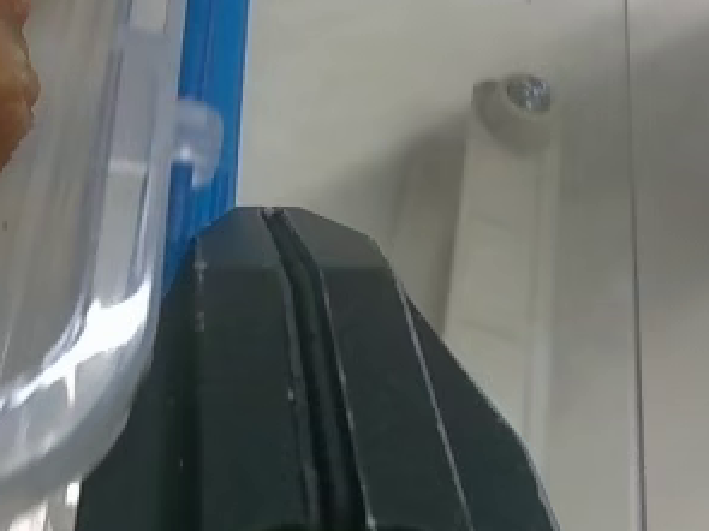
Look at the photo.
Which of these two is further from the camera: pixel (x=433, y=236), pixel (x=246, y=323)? pixel (x=433, y=236)
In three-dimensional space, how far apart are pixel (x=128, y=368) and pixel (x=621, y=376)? 13.4 cm
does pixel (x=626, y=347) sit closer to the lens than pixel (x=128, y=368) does no
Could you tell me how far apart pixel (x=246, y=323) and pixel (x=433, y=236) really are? 12.7 cm
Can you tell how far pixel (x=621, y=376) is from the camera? 18.5 cm
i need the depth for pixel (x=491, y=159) 20.7 cm
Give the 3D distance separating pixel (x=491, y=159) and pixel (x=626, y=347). 4.7 cm
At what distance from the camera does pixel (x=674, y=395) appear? 18.5 cm
